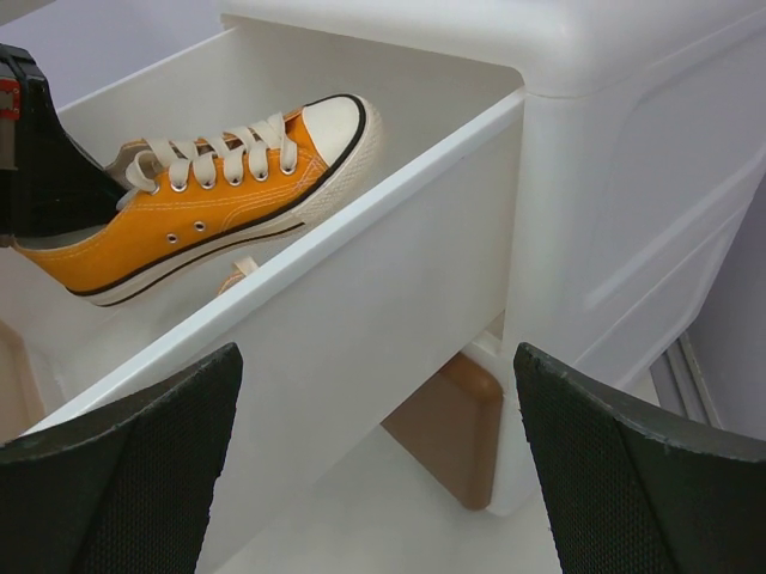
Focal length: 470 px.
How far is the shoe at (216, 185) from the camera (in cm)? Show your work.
Actual size ~ 23.2 cm
Edge pixels: (33, 260), (379, 120)
Apparent size = sqrt((379 - 33)**2 + (260 - 120)**2) = 373 px
Depth = focal length * actual size / apparent size = 470 * 23.2 / 373 = 29.2 cm
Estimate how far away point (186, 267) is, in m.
0.324
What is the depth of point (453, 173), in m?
0.195
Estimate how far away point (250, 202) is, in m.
0.293
